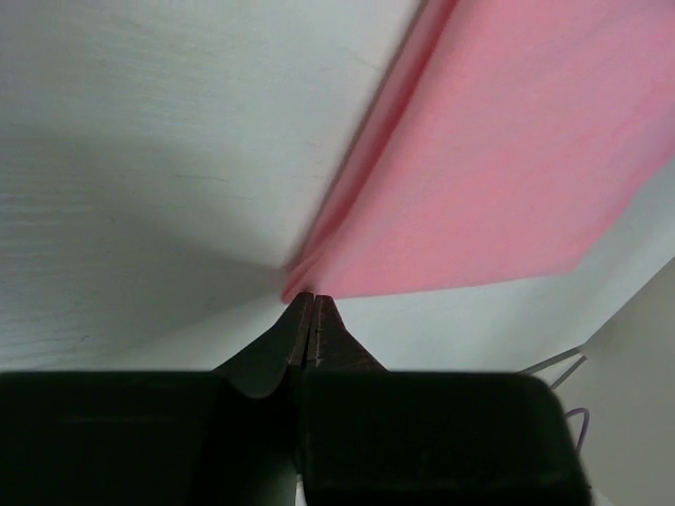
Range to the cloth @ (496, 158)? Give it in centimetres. 16.4 cm.
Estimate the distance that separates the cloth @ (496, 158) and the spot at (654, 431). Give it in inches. 26.7 in.
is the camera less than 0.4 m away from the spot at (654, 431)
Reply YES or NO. NO.
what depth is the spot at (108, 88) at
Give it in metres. 0.084 m.
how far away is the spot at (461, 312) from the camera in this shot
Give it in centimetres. 27.6 cm.
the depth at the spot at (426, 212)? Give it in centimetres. 16.4 cm.
